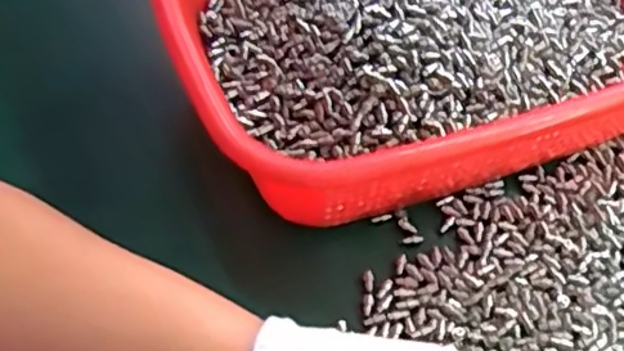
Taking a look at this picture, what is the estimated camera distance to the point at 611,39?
0.41 metres

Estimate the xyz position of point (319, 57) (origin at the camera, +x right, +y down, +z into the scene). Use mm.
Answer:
(5, -59, 361)

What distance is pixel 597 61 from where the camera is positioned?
1.286ft

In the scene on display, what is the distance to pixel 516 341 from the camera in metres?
0.30

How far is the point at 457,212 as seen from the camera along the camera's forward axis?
348mm

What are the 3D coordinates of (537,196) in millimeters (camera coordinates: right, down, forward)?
(114, 10, 352)

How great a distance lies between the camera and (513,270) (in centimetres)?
32.8

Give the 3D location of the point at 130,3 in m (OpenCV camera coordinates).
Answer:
(-0.213, -0.209, 0.901)

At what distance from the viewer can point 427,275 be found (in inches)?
12.92

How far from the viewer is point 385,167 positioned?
11.10 inches

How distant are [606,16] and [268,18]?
0.667 ft

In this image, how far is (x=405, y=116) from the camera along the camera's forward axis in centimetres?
34.2

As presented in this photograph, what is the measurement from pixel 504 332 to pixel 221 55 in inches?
8.12

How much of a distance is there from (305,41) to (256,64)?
31 millimetres

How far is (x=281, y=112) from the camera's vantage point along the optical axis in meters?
0.36
